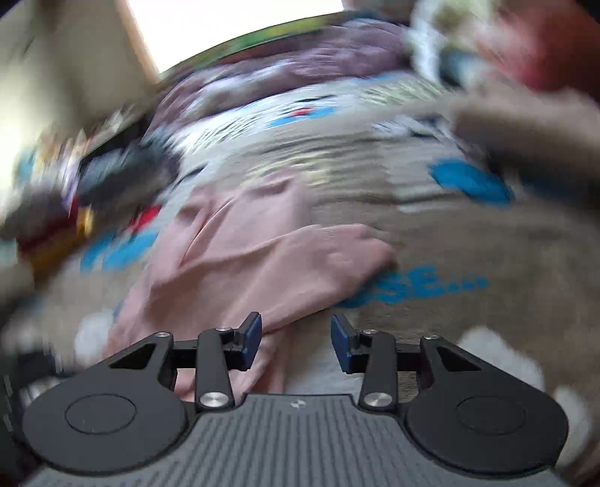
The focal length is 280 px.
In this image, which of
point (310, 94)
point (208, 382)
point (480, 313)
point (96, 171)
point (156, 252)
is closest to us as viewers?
point (208, 382)

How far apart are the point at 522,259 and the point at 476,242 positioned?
47 mm

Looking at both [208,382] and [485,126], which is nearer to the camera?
[208,382]

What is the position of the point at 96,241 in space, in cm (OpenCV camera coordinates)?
(-41.3, -2.4, 46.7)

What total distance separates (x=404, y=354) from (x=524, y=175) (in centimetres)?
32.7

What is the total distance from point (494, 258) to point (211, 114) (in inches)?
57.76

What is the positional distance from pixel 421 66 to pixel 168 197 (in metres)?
0.99

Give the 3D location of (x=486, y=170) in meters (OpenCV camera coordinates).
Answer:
(0.243, -0.105, 0.285)

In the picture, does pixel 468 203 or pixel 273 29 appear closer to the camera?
pixel 468 203

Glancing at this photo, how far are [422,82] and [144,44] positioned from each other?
1843 mm

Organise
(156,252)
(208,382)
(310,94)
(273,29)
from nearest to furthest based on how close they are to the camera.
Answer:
(208,382)
(156,252)
(310,94)
(273,29)

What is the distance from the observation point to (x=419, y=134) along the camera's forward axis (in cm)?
41.9

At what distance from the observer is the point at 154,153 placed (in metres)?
0.49

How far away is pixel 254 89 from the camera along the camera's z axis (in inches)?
48.96

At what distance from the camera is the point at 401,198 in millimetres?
288

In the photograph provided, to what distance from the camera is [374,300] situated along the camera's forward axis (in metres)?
0.20

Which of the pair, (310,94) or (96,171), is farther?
(310,94)

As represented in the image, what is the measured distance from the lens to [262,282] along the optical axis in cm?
22.0

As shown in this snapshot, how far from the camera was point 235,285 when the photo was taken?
9.10 inches

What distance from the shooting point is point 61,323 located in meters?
0.29

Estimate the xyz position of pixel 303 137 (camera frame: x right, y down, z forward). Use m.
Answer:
(0.015, -0.234, 0.532)

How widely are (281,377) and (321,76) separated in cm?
138.1

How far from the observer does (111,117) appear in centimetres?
145.2
